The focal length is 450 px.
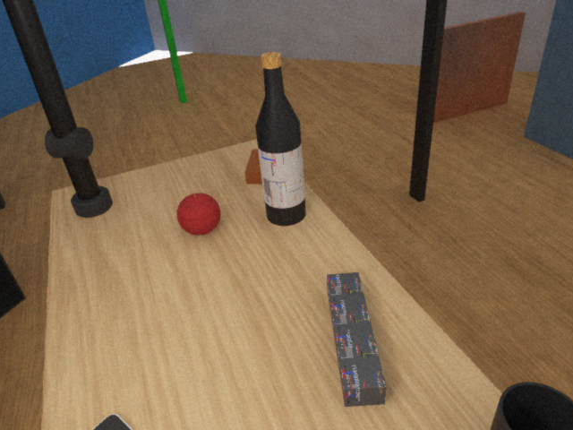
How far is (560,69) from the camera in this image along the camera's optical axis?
2.279 meters

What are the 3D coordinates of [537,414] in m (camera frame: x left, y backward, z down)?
(-0.247, -0.452, 0.196)

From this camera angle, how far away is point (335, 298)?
0.632 metres

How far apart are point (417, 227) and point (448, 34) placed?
124.9 cm

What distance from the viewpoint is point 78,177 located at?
34.62 inches

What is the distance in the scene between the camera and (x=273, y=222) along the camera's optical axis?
848 millimetres

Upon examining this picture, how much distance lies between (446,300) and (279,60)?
4.016ft

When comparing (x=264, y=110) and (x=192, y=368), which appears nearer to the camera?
(x=192, y=368)

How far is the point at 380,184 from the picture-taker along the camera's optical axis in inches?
90.86

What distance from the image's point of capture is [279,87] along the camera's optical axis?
71.9cm

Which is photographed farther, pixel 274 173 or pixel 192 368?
pixel 274 173

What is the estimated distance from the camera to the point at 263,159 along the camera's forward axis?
2.552 feet

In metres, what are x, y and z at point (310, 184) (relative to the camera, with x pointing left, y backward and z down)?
(-0.123, -2.362, -0.161)

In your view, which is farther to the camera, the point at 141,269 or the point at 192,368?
the point at 141,269

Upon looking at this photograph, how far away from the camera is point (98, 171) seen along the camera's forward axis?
2.670 m

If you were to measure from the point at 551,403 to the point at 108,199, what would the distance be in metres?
0.819

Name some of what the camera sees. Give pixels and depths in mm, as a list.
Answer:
- box [354,342]: 568 mm
- bottle [279,149]: 752 mm

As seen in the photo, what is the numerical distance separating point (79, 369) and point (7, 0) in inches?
22.65
